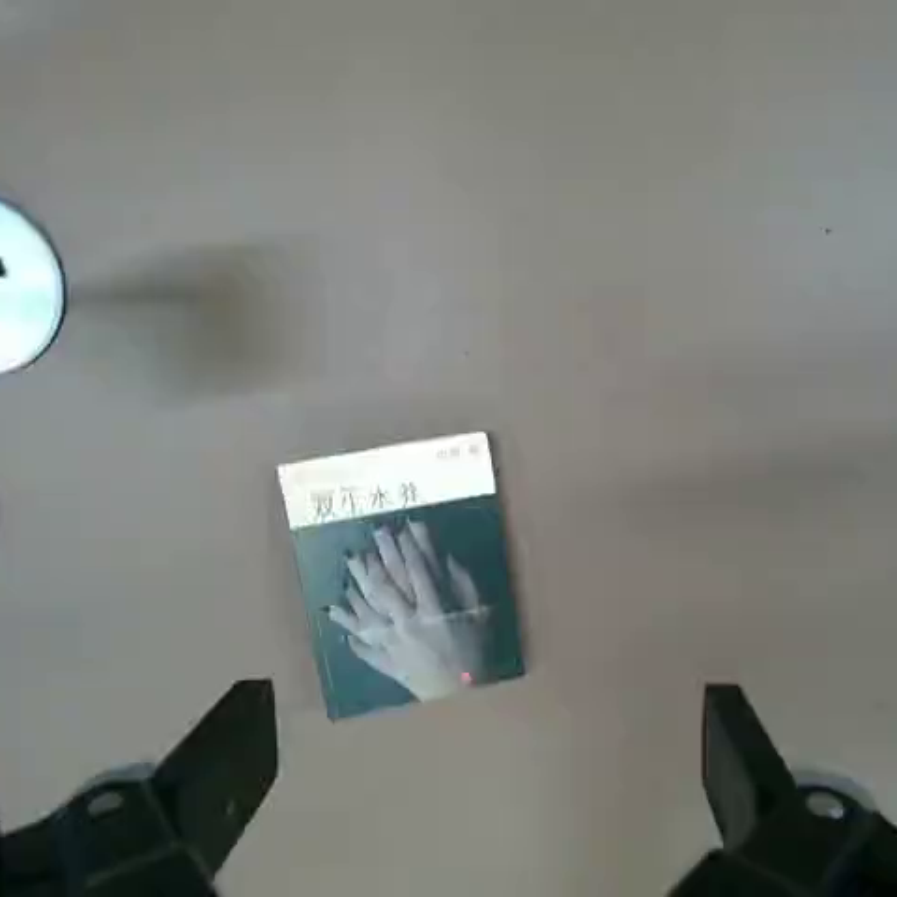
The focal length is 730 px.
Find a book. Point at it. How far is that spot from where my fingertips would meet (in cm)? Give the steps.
Where the fingertips would meet: pixel (493, 694), depth ≈ 15.6 cm
Book: pixel (398, 524), depth ≈ 57.8 cm
Forward = object depth - fingertip depth = 57.8 - 15.6 = 42.2 cm
Right of the fingertips ≈ -9.8 cm
Down from the fingertips ≈ 0.1 cm
Total distance = √(forward² + right² + down²) = √(42.2² + (-9.8)² + 0.1²) = 43.3 cm
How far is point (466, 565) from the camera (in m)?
0.590
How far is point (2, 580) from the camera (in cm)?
60.8
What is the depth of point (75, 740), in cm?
63.2
